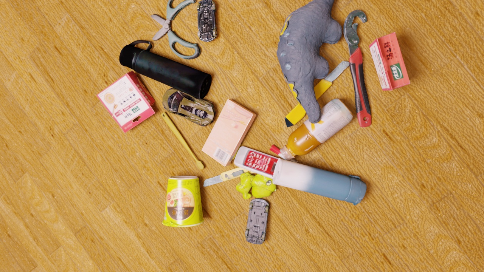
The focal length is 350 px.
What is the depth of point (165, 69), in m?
0.872
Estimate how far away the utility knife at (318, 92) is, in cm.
85.0
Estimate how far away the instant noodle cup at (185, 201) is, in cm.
92.5
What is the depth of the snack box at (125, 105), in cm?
94.7
